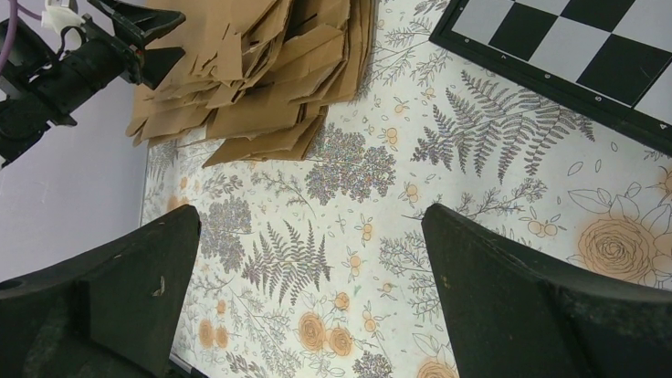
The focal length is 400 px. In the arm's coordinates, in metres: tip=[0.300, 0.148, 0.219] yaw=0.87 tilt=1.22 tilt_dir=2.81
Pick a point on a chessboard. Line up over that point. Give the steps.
Chessboard: at (572, 12)
Where the gripper would land: (512, 224)
Error right in the picture ≈ 0.060 m
Error up in the picture ≈ 0.140 m
Picture right, in the arm's axes = (cos(yaw), sin(yaw)) = (cos(0.87), sin(0.87)) = (0.645, 0.764)
Picture up, in the arm's axes = (-sin(yaw), cos(yaw)) = (-0.764, 0.645)
Move = error right × picture right + error up × picture up = 0.060 × (0.645, 0.764) + 0.140 × (-0.764, 0.645) = (-0.068, 0.136) m
Target = tip + move = (0.300, 0.148) + (-0.068, 0.136) = (0.232, 0.284) m
Distance to move = √((-0.068)² + 0.136²) = 0.152 m
Lined up already (within 0.02 m)? 0.152 ≥ 0.02, so no
